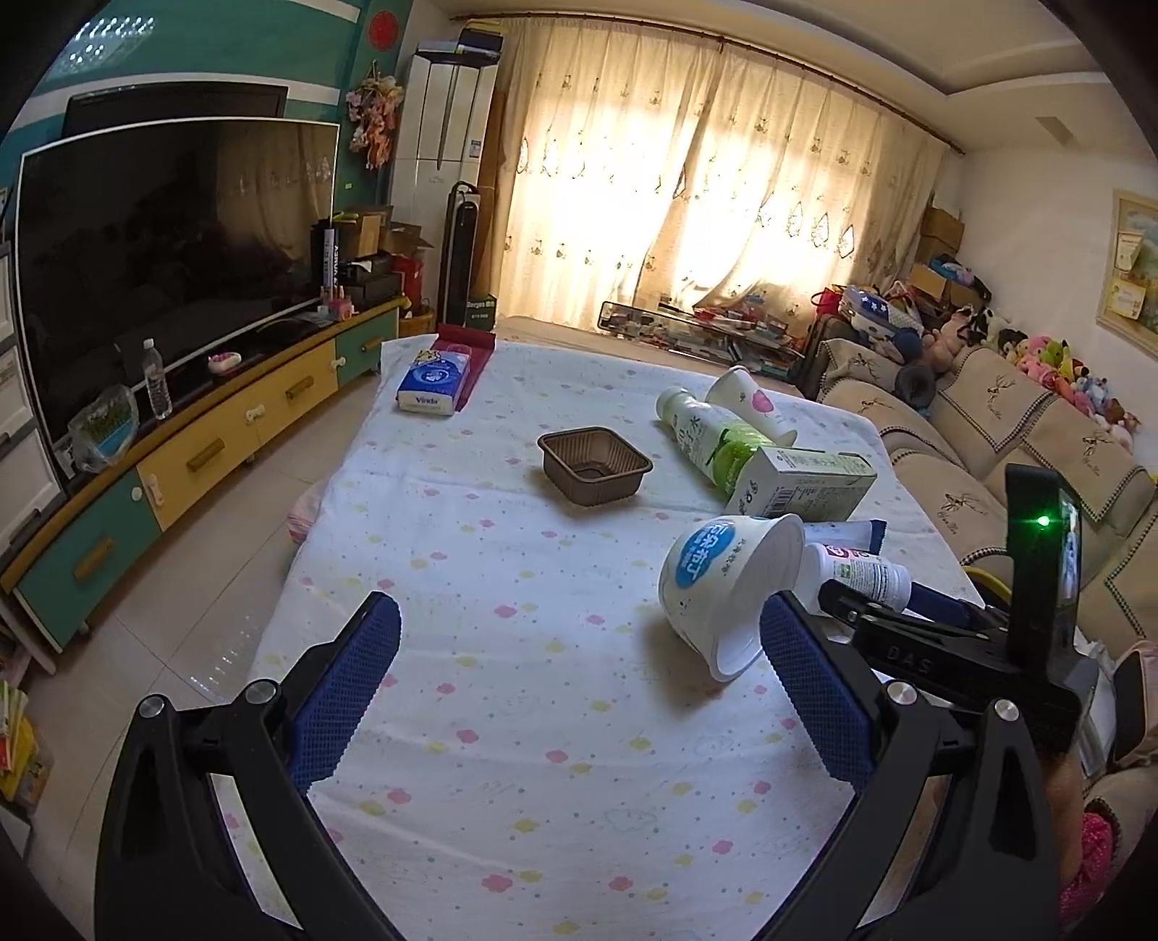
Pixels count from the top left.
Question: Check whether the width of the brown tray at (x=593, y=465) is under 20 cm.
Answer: yes

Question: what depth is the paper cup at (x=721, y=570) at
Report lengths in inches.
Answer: 7.6

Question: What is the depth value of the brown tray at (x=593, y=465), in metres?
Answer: 0.362

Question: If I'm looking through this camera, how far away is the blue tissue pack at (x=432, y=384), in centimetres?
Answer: 37.8

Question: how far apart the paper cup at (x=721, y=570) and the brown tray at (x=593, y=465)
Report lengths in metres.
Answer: 0.183

